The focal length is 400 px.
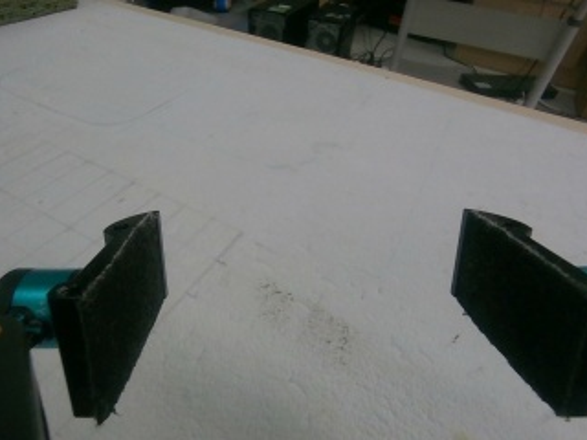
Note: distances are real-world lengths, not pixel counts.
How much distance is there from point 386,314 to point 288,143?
0.485 feet

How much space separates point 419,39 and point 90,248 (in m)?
2.891

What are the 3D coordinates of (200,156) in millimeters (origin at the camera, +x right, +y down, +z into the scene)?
(-62, -42, 264)

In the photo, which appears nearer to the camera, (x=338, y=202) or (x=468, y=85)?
(x=338, y=202)

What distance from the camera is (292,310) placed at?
0.596ft

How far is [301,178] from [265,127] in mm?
67

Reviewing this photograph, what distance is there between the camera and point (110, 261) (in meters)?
0.072

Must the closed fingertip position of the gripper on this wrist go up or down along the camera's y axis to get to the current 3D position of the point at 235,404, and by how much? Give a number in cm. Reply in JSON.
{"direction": "down", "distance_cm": 6.2}

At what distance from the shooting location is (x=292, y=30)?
1643mm

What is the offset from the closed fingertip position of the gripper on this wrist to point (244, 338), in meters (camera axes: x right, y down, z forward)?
(-0.022, 0.044, 0.055)

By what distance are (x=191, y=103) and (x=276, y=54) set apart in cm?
14.2

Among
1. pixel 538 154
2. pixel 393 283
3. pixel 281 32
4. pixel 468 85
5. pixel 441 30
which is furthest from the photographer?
pixel 468 85

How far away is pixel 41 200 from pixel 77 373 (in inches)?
7.44

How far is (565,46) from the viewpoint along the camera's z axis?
5.066 ft

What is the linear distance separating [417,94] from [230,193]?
226 mm

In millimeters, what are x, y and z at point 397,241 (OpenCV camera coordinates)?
(57, 12, 224)

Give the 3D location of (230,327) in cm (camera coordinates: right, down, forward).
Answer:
(-2.8, 4.6, 17.1)

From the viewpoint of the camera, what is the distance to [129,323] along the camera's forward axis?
7.9cm

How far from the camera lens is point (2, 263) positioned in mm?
181

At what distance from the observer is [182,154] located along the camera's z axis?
0.264 metres

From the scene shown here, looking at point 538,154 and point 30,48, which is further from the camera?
point 30,48

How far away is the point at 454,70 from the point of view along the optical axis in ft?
7.595

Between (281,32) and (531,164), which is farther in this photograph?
(281,32)

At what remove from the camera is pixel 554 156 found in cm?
31.5

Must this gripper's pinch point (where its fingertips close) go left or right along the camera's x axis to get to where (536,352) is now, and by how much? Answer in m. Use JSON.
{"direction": "right", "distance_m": 0.042}

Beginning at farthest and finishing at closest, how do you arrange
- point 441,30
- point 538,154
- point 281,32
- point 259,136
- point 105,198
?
point 441,30 → point 281,32 → point 538,154 → point 259,136 → point 105,198

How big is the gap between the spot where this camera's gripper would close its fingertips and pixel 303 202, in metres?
0.128
